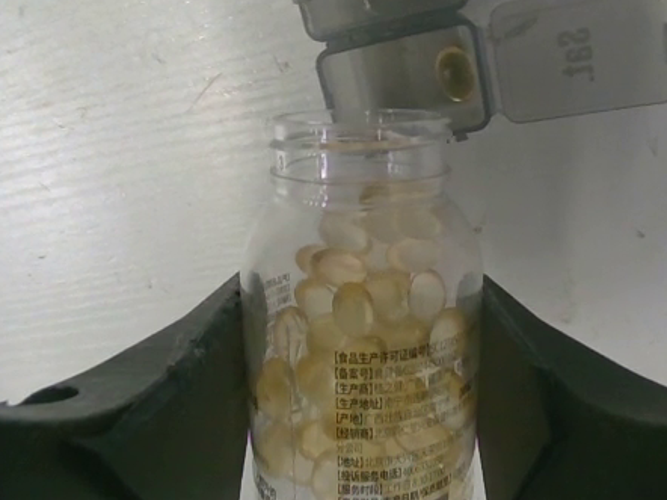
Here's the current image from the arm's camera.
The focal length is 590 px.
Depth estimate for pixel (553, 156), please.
Somewhere near 159 millimetres.
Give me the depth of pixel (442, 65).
Its depth is about 131 millimetres.
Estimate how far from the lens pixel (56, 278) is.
Its depth is about 205 millimetres.
